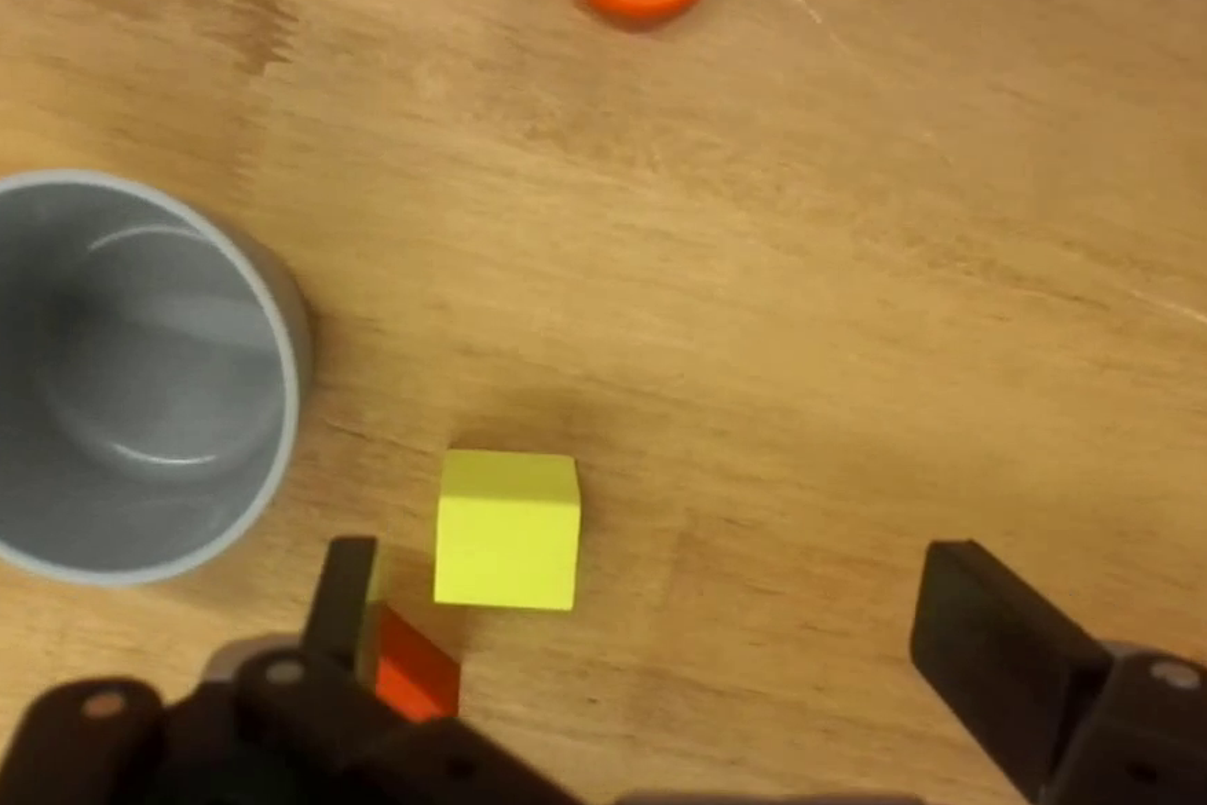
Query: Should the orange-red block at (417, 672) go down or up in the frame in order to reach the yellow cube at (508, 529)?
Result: up
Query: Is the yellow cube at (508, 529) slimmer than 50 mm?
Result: yes
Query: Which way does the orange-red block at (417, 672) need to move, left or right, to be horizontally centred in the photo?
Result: right
